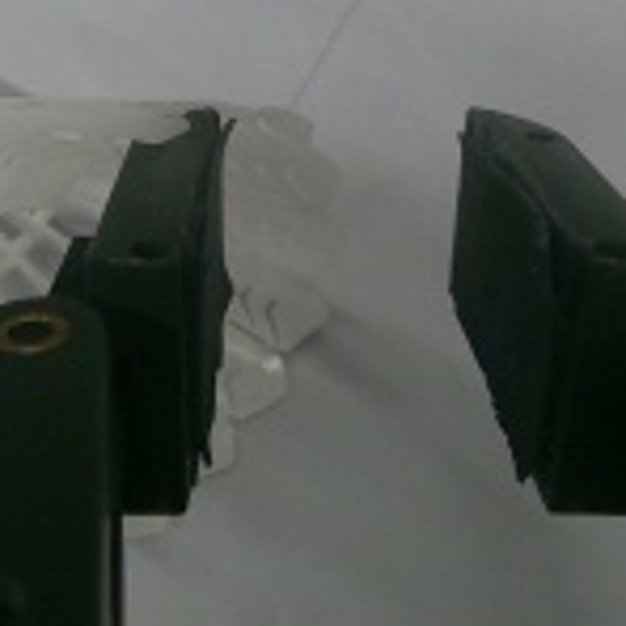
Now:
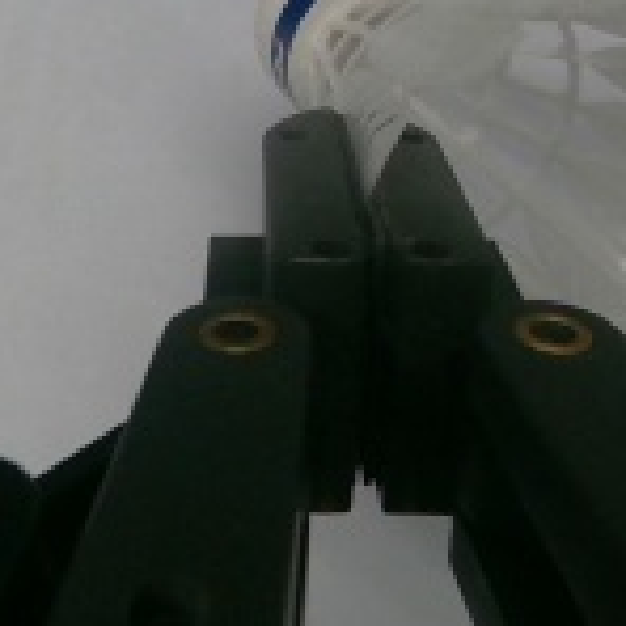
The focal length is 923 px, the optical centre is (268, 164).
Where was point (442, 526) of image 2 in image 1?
hidden
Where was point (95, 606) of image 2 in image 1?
on the gripper
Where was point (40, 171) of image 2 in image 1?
out of view
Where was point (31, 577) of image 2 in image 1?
on the gripper
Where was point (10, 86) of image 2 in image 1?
out of view
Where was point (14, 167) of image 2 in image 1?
out of view
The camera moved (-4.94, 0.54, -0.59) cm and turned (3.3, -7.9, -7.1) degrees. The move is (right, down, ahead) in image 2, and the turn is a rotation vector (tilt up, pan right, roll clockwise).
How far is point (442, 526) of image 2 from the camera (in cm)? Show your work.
Same point in image 1: hidden, so can't triangulate
Estimated depth ≈ 13.6 cm
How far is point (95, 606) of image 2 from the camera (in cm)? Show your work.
Same point in image 1: it moves with the camera, so can't triangulate
Estimated depth ≈ 4.8 cm
